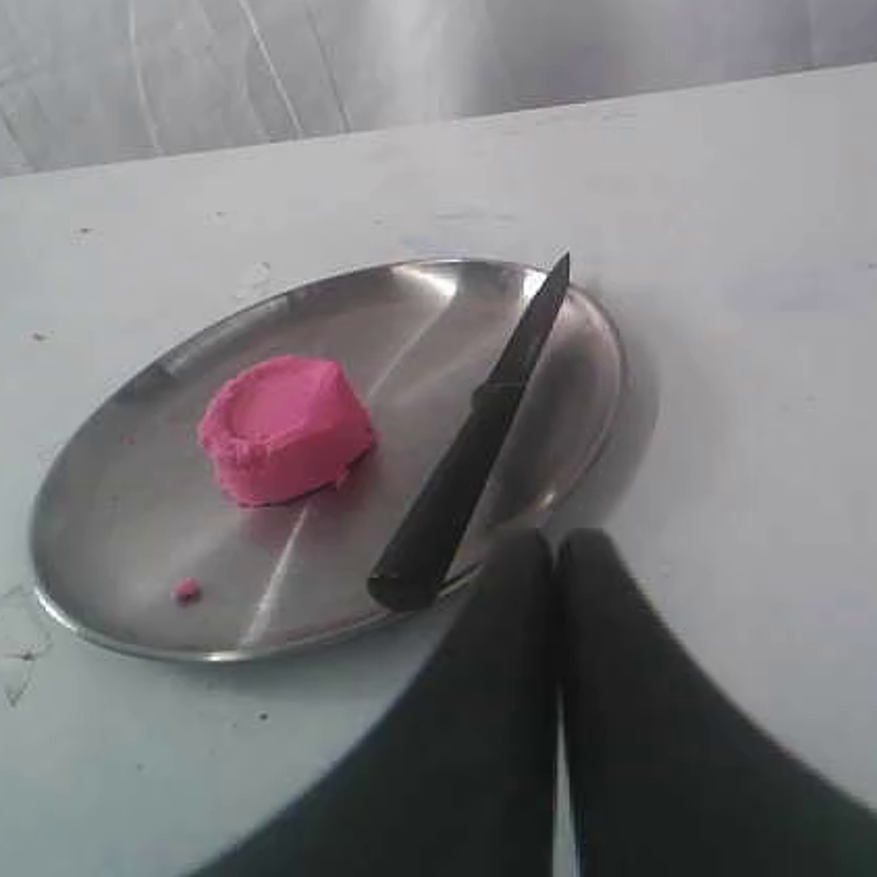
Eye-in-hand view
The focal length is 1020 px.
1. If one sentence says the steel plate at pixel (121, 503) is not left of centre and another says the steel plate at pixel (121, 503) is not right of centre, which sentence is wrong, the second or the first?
the first
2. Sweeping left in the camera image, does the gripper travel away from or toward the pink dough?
toward
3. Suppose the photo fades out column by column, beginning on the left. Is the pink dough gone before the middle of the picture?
yes
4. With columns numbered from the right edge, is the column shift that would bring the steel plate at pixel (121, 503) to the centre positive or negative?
negative
